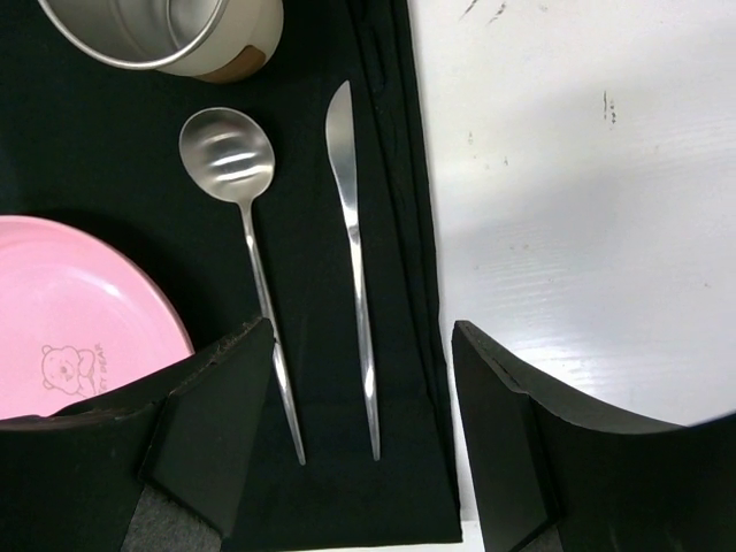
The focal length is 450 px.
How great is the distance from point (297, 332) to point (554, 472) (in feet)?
0.699

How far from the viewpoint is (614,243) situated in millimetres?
242

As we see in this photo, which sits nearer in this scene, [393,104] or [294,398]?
[393,104]

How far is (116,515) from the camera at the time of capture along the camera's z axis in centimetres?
6.6

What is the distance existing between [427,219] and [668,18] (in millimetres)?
153

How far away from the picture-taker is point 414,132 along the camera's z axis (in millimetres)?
237

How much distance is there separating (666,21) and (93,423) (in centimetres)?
28.0

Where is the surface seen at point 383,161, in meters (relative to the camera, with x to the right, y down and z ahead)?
(0.003, -0.059, 0.241)

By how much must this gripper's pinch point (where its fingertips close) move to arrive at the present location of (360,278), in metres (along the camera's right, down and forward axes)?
(-0.004, -0.016, 0.104)

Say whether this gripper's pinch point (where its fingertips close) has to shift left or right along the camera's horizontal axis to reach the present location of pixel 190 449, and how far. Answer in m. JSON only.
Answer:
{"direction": "left", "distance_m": 0.031}

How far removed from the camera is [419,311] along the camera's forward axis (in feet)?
0.838

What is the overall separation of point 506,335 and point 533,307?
0.071ft

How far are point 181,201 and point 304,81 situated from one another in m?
0.097

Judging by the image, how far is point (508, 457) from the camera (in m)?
0.086

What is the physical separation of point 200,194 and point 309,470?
179 millimetres

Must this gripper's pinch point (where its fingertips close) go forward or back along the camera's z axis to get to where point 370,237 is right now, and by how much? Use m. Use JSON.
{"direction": "forward", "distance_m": 0.100}

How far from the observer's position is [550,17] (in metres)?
0.224

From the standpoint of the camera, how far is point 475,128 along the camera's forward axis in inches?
9.36

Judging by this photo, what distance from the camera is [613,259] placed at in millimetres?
244

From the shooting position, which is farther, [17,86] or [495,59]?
[17,86]

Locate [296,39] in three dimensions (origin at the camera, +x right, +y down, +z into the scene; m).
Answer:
(-0.043, -0.121, 0.233)

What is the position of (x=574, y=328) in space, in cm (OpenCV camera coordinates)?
(11.0, 3.1, 25.3)

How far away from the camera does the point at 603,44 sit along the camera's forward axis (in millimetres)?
224

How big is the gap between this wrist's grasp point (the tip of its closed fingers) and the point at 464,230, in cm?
12.0
